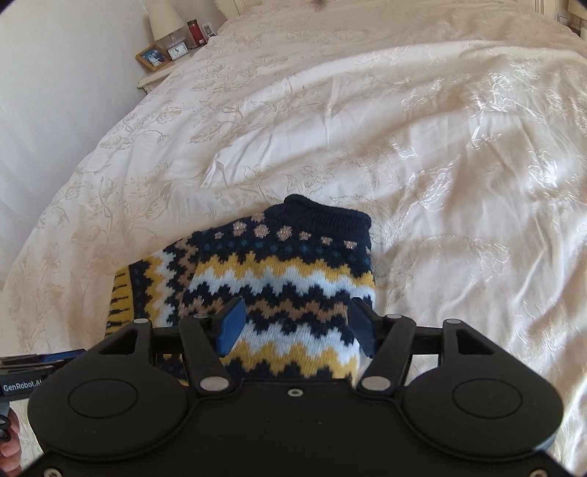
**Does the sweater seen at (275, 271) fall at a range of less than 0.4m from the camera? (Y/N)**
Y

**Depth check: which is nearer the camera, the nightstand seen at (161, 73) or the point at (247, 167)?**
The point at (247, 167)

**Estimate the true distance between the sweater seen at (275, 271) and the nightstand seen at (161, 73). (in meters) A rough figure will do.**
1.58m

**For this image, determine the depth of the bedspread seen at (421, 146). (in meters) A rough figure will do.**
0.26m

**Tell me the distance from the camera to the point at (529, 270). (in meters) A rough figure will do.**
0.17m

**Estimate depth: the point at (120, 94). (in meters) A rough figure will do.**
1.19m

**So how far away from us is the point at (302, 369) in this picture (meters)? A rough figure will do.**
0.16m

